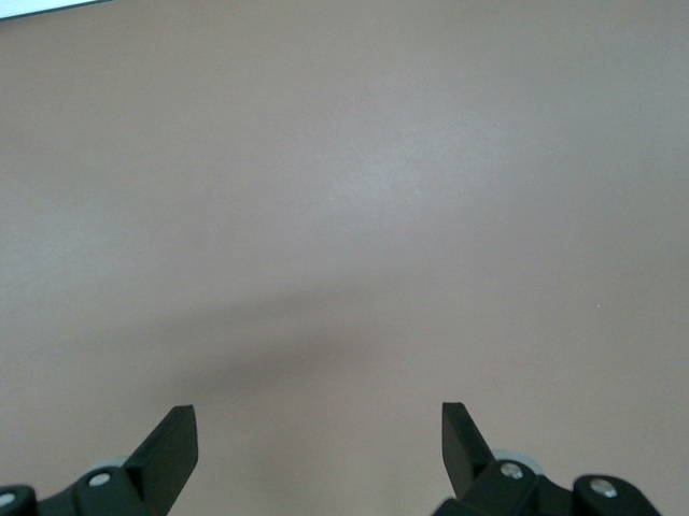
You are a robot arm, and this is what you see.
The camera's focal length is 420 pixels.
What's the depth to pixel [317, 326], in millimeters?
Around 644 mm.

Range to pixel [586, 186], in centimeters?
The camera is 63 cm from pixel [586, 186].

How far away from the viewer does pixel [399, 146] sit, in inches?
24 in.

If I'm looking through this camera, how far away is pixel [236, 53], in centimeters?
Its depth is about 61 cm.

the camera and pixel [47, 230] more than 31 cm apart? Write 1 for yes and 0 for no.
1

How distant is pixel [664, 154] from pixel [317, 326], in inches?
My estimate is 23 in.

